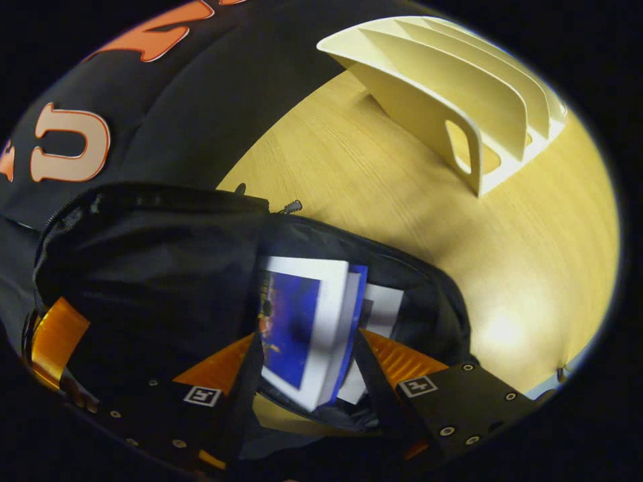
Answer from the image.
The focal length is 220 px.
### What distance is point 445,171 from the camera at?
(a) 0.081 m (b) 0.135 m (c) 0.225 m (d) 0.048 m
c

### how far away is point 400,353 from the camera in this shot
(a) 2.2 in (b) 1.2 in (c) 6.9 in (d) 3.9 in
d

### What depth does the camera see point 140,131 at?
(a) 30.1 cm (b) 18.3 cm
a

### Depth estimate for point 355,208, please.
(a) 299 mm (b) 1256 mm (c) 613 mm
a

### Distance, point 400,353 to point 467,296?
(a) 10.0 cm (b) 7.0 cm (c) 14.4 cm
c

